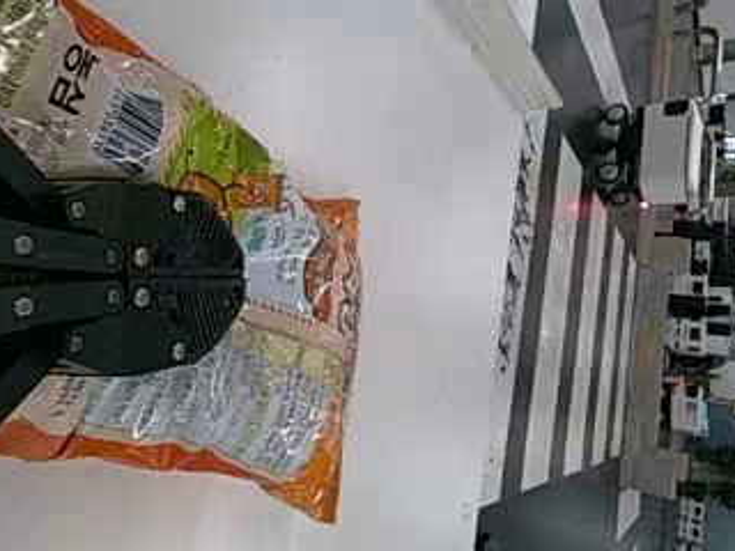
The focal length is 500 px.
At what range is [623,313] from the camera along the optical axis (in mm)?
4546

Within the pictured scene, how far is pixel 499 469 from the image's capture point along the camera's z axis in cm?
239.1

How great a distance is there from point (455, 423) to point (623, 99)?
4.635m

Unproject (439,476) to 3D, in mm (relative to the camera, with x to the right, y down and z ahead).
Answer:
(61, 168, 413)

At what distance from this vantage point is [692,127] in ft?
11.762

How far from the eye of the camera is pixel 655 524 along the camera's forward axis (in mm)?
6823

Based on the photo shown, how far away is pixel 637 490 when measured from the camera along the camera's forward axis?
5.442 meters

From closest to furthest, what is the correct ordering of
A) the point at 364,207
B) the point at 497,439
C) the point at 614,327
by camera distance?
the point at 364,207 < the point at 497,439 < the point at 614,327

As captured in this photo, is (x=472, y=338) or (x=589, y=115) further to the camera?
(x=589, y=115)

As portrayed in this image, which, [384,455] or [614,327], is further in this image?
[614,327]

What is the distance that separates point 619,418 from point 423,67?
199.24 inches

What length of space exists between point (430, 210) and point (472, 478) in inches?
10.06

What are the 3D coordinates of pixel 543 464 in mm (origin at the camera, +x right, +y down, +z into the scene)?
(1046, 1129, 2907)

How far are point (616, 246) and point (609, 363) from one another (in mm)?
1016

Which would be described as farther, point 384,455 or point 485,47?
point 485,47

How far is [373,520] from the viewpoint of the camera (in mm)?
344

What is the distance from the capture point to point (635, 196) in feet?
12.911

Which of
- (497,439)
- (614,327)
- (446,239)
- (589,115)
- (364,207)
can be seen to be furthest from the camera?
(614,327)

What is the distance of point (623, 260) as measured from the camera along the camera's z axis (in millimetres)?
4464

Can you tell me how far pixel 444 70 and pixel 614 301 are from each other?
4394 mm

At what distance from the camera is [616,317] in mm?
4315

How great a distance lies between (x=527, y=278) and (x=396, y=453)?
2.361 m

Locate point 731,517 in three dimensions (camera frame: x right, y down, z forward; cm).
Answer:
(757.7, 505.7, 989.7)
